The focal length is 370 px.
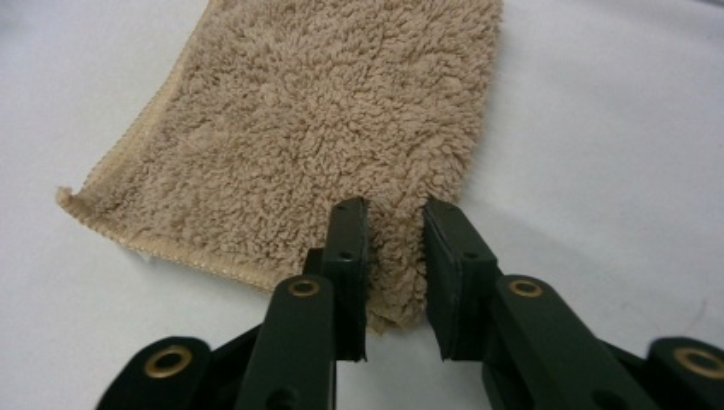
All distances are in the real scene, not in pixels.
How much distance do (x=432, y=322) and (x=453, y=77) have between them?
7.2 centimetres

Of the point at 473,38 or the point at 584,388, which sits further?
the point at 473,38

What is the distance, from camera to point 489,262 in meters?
0.068

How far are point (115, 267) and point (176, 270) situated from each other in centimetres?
3.2

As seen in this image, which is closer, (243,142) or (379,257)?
(379,257)

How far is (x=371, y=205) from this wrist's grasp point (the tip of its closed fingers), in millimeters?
16

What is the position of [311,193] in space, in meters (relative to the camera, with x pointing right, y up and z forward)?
(-0.014, 0.003, 0.106)

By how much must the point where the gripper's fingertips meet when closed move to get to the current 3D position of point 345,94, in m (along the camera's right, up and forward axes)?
(-0.014, 0.042, 0.008)

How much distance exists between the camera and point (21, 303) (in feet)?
0.467

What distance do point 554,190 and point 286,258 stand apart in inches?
3.26

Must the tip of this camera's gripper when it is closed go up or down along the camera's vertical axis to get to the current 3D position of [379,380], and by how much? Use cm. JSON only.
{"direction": "down", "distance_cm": 4.2}

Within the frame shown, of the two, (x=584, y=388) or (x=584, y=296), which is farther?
(x=584, y=296)

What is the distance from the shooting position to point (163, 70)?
0.182 m

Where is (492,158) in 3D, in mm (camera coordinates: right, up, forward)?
(43, 15, 122)

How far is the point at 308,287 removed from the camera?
0.069 meters

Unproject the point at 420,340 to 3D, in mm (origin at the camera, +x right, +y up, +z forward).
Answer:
(16, -37, 100)

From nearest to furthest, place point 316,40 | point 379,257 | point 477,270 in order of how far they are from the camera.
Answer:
point 477,270
point 379,257
point 316,40

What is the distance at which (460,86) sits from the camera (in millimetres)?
111

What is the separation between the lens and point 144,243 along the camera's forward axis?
0.117 m

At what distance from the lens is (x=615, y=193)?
10.9cm

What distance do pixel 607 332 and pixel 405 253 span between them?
0.186 feet

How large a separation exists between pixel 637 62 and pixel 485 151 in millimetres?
61

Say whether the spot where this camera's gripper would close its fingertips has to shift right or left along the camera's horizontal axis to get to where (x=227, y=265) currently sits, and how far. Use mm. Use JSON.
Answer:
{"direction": "left", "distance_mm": 46}

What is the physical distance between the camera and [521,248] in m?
0.109

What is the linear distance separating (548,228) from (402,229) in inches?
1.87

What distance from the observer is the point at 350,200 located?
96 mm

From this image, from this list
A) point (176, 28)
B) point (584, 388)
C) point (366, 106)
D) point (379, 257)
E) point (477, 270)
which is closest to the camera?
point (584, 388)
